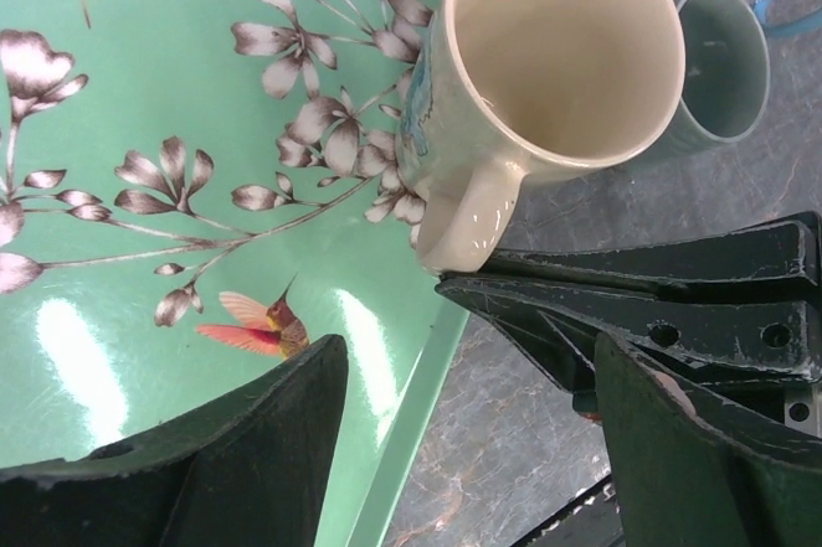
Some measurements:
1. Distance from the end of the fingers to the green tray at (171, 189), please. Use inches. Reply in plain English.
The distance from the fingertips to the green tray at (171, 189) is 7.2 in.
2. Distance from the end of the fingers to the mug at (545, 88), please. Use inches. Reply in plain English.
The distance from the fingertips to the mug at (545, 88) is 5.2 in.
